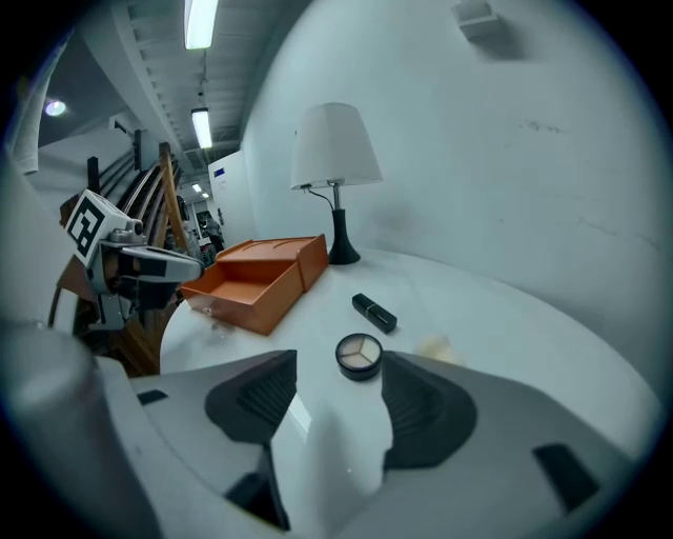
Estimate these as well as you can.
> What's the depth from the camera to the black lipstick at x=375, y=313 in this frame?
19.9 centimetres.
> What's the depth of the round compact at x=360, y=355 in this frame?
14.7 centimetres.
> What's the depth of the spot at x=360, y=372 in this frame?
13.3 centimetres.
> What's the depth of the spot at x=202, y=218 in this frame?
338.0 centimetres.
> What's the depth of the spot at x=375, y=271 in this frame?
35.3 centimetres.
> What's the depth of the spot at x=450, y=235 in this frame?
31.9 centimetres.
